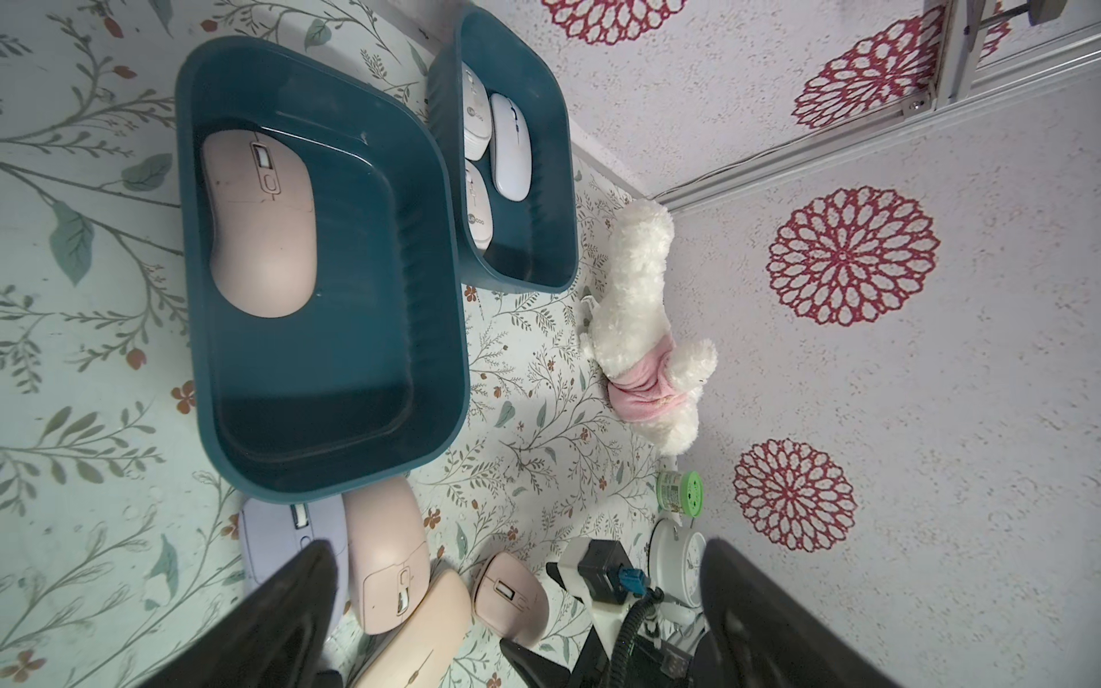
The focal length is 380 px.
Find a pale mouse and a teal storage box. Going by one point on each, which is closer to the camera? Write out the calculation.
Pale mouse: pixel (258, 178), depth ≈ 23.3 cm
Teal storage box: pixel (334, 390), depth ≈ 28.9 cm
Compare the depths: 23.3 < 28.9
Closer to the camera: pale mouse
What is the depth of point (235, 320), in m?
0.249
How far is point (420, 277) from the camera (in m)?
0.331
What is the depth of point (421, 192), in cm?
31.6
